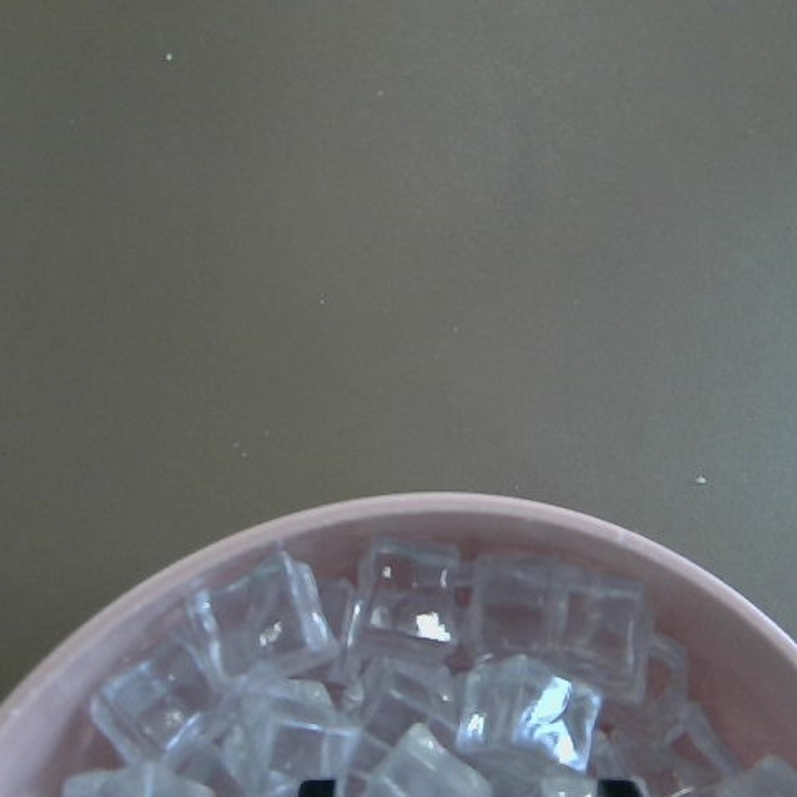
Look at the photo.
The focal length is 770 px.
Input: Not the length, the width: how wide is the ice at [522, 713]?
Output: 3.0 centimeters or so.
